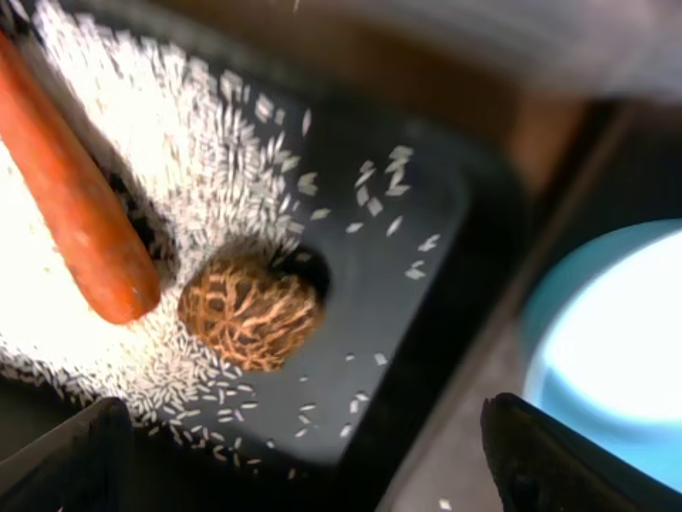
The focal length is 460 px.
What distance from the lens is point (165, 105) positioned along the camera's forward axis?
0.17 metres

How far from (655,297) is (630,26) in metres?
0.10

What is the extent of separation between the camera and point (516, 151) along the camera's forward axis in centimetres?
17.8

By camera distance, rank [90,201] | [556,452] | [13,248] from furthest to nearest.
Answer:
[13,248] → [90,201] → [556,452]

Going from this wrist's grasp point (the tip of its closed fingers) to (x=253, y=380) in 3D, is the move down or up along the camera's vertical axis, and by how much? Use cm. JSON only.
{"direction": "down", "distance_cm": 2.2}

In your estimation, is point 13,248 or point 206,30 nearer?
point 206,30

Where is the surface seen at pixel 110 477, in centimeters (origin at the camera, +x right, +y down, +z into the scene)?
(-4.4, 4.2, 8.4)

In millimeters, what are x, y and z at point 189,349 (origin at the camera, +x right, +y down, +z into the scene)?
(-67, 41, 200)

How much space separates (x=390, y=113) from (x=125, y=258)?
112 millimetres

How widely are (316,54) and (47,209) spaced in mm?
113

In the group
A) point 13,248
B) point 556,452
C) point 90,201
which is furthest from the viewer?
point 13,248

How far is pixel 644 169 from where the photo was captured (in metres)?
0.18

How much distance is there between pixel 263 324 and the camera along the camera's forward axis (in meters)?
0.16

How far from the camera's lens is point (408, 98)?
0.17m

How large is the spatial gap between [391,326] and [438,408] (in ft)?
0.15

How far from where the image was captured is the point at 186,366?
0.664ft

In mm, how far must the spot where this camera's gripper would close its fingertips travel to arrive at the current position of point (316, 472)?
141

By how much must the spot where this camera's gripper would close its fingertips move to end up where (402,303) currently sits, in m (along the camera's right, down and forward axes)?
(0.033, -0.014, 0.099)

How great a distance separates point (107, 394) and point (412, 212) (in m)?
0.16

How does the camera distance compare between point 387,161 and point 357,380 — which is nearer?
point 387,161

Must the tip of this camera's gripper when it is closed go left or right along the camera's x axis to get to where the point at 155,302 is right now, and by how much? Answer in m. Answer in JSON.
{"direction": "left", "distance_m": 0.065}

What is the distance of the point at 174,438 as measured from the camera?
21.3 centimetres

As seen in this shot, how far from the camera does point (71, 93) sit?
0.17 m

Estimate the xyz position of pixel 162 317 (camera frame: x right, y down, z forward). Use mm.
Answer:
(-78, 27, 195)

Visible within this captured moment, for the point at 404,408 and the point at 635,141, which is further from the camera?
the point at 404,408

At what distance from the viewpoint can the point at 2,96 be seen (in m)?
0.15

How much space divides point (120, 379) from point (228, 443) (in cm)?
5.8
